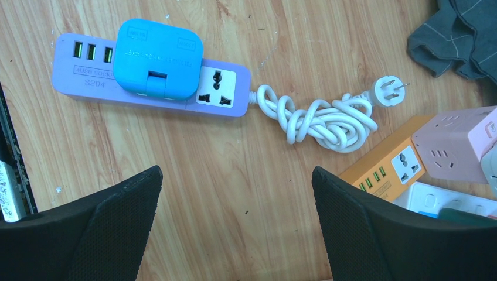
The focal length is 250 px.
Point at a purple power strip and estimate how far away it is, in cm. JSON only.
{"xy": [83, 80], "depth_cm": 19.7}
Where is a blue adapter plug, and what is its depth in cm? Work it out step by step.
Location: (159, 49)
Edge pixels: (115, 51), (200, 68)
Span in pixels = √((200 - 115)² + (68 - 51)²) = 87 px
Physical span ≈ 6.5 cm
Depth = focal length × physical span / span in pixels = 250 × 6.5 / 87 = 18.7 cm
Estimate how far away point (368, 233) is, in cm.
8.0
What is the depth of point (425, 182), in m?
0.325
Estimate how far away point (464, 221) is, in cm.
27.3
